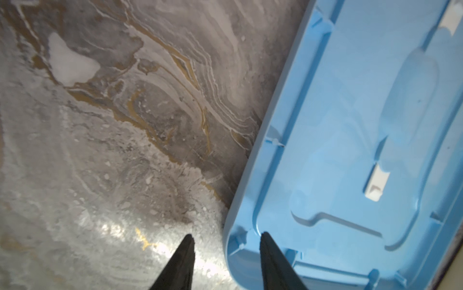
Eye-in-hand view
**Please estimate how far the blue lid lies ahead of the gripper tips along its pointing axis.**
Approx. 0.044 m.

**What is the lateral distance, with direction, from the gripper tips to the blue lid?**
Right 0.103 m.

